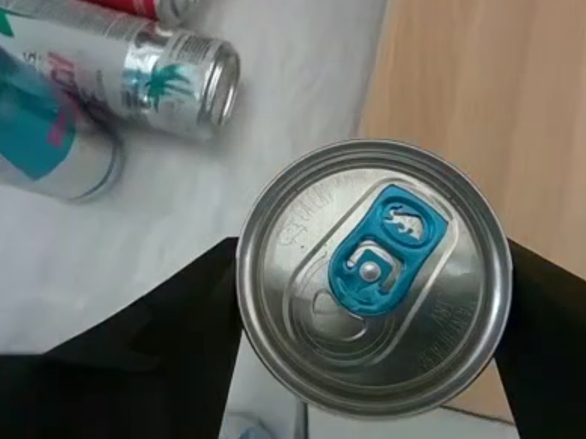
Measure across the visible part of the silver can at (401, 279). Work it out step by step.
Physical size ≈ 4.9 cm
Edges: (237, 279), (511, 279)
Apparent size = 511 - 237 = 274 px
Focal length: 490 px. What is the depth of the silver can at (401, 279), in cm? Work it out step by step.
Distance = focal length * physical size / apparent size = 490 * 4.9 / 274 = 8.8 cm
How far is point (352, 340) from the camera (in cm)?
8.8
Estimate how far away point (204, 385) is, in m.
0.075
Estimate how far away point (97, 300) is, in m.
0.282
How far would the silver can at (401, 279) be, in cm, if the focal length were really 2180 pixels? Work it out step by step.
Distance = focal length * physical size / apparent size = 2180 * 4.9 / 274 = 39.0 cm
